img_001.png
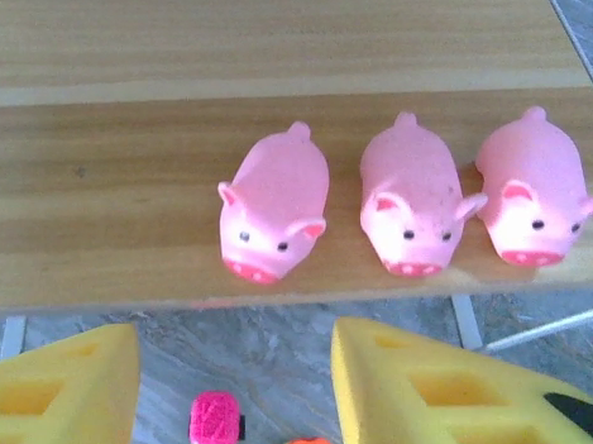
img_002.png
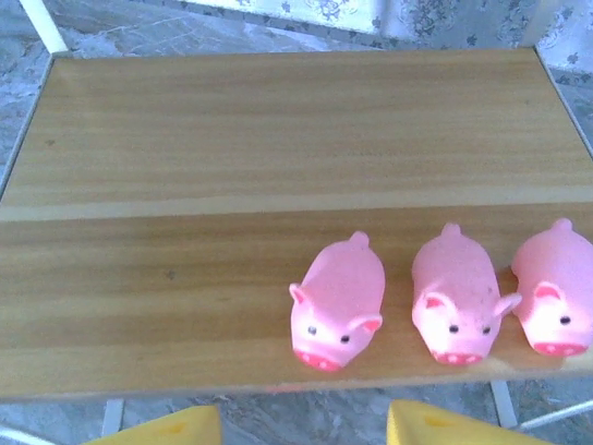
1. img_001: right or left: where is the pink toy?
right
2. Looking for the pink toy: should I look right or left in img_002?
right
